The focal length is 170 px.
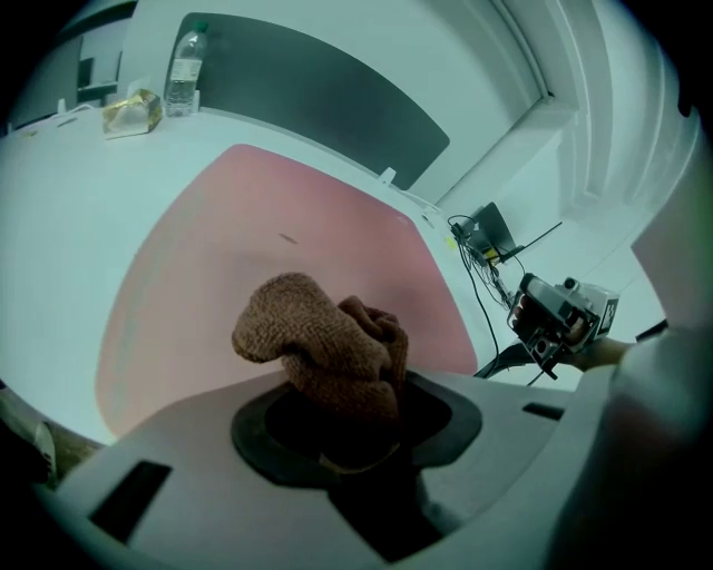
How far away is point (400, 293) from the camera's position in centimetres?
22.4

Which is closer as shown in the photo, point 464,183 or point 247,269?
point 247,269

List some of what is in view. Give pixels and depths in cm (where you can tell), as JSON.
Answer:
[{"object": "brown cloth", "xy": [322, 346], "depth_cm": 6.2}, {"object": "water bottle", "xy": [184, 74]}]

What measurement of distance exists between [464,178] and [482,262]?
0.489 meters

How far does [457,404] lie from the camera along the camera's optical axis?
51mm

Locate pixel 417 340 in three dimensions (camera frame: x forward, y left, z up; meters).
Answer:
(0.193, -0.074, -0.069)

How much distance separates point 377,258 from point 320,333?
0.187 m

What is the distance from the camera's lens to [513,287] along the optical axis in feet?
3.912

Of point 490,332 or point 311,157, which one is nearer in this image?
point 311,157

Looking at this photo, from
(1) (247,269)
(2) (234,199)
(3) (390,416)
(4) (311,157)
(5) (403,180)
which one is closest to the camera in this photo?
(3) (390,416)

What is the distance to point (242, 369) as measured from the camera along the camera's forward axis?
0.292 ft

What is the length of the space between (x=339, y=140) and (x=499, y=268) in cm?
149.1

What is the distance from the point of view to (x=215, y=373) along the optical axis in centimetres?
7.8

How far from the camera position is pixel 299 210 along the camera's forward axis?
20.0 centimetres

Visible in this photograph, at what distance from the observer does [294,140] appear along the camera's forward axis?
0.338 m

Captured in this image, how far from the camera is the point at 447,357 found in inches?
8.18

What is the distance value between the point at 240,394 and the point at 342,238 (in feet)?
0.641

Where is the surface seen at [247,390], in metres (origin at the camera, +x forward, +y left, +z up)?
(0.062, 0.050, -0.049)
